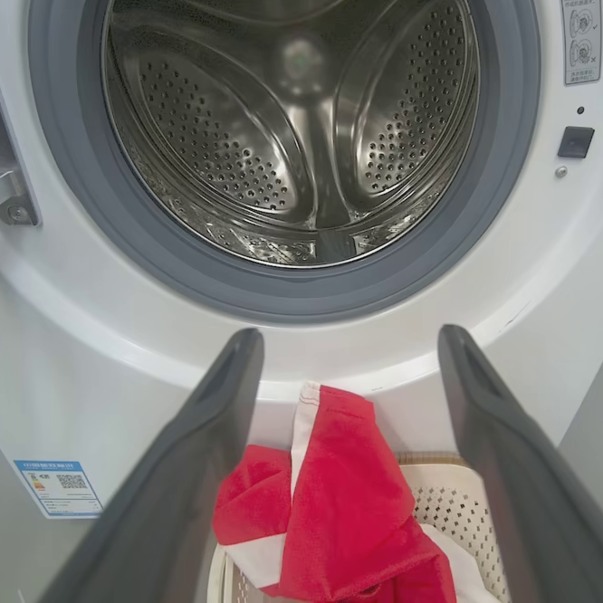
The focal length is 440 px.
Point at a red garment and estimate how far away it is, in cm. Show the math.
Pixel: (359, 554)
Opposite edges: (237, 564), (406, 482)
Apparent span = √((406 - 237)² + (564 - 482)²) = 188 px
Real span ≈ 16.6 cm
Depth = focal length · real span / apparent span = 440 · 16.6 / 188 = 38.9 cm
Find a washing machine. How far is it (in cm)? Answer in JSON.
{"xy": [37, 239], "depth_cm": 33.1}
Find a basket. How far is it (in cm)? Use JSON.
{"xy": [444, 482], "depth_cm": 49.4}
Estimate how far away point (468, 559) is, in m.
0.48
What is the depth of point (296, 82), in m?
0.61
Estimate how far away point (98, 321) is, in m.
0.37
